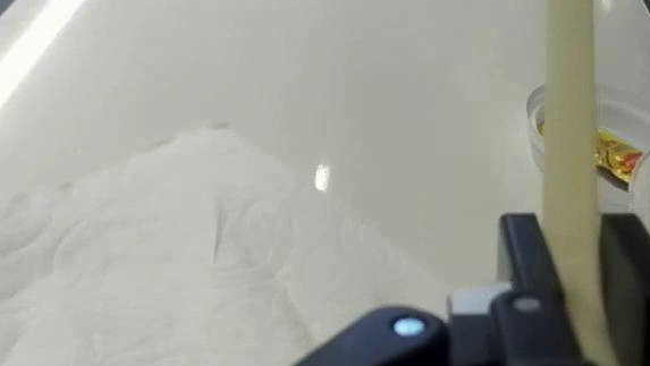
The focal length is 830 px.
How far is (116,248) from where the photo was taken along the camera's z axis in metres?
0.254

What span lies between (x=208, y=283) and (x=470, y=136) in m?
0.147

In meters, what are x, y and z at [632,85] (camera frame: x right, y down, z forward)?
(0.163, -0.052, 0.426)

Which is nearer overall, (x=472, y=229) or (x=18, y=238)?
(x=18, y=238)

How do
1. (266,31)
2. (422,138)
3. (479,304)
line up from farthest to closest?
(266,31) → (422,138) → (479,304)

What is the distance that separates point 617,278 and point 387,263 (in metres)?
0.133

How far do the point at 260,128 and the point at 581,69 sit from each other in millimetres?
170

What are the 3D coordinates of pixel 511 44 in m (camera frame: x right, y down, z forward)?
(0.098, -0.073, 0.429)

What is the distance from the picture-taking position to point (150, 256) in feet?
0.835

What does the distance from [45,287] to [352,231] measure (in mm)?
97

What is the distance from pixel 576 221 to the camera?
6.15 inches

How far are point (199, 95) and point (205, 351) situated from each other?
0.128 meters

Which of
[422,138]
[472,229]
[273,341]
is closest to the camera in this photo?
[273,341]

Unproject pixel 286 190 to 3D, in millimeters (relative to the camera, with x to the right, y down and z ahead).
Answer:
(-13, 3, 293)

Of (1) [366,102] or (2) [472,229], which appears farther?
(1) [366,102]

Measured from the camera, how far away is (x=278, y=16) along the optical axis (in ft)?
1.297

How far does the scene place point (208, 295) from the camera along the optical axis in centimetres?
24.7

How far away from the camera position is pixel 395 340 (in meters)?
0.117

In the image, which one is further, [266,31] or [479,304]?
[266,31]

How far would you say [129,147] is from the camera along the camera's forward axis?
11.57 inches

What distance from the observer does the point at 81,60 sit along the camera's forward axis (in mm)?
329

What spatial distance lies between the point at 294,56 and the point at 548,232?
0.750 feet

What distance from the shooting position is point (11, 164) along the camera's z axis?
0.902ft
